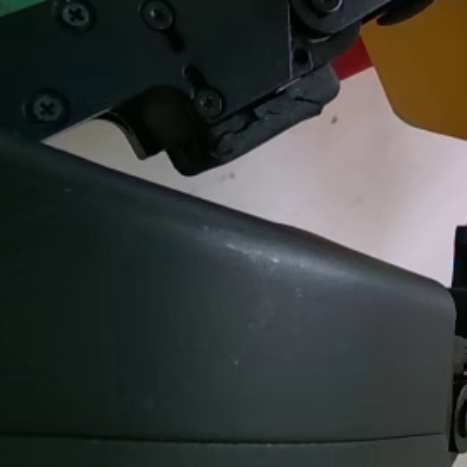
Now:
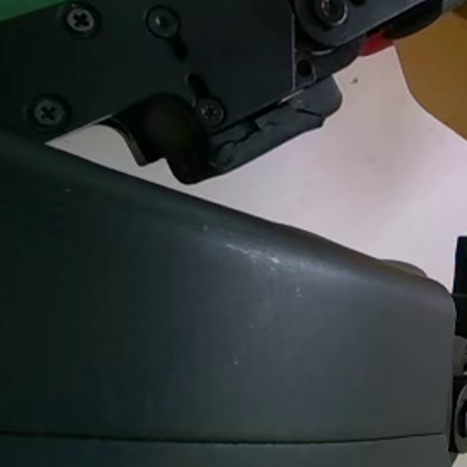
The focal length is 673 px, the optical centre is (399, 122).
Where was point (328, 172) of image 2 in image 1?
[314, 215]
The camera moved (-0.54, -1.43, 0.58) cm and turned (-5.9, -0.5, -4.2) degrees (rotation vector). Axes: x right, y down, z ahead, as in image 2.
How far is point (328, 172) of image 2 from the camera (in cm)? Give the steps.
Same point in image 1: (314, 215)
Lens distortion: small
Corrected for the turn = (314, 215) rotated by (5.9, 0.5, 4.2) degrees = (317, 139)
Disparity in y = 139 - 172 = -33 px
Pixels from centre = 139 - 122 = 17 px
Depth = (focal length * move down - pixels from centre * move ahead) / disparity = (673 * (-1.43) - 17 * 0.58) / (-33) = (-962.39 - 9.86) / (-33) = -972.25 / (-33) = 29.5 cm
